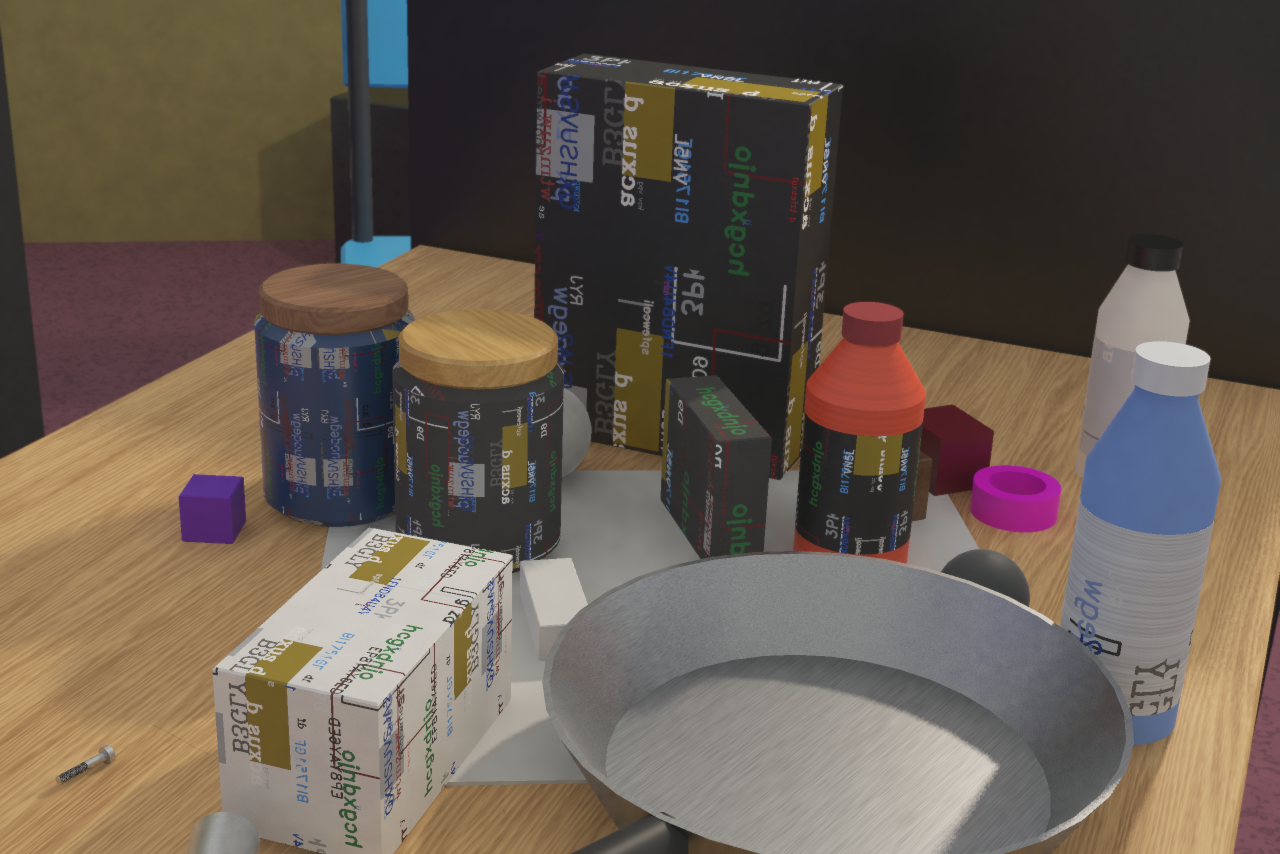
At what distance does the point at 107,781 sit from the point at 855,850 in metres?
0.305

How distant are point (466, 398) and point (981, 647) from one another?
0.270m

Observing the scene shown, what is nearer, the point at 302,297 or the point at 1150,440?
the point at 1150,440

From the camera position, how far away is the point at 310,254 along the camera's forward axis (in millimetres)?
3770

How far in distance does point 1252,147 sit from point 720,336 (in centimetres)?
40.9

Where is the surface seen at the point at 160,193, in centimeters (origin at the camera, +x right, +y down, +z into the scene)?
(-106.4, -51.8, 377.6)

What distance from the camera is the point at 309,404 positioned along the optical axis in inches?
34.71

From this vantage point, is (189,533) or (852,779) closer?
(852,779)

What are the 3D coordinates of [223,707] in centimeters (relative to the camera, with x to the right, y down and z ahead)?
(-15.8, 10.6, 64.6)

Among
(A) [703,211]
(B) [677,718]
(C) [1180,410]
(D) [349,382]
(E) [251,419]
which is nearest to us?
(C) [1180,410]

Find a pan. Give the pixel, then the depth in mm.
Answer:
[832, 711], 758 mm

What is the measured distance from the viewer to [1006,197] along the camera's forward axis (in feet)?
3.927

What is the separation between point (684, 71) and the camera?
97.4cm

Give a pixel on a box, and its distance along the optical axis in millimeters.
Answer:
(714, 467), 861 millimeters

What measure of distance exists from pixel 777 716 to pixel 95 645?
1.050 ft

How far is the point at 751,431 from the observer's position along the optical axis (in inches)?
34.16

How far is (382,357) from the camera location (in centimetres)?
88.3

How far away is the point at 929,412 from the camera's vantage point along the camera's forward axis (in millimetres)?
1002

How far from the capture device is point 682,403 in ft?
2.971
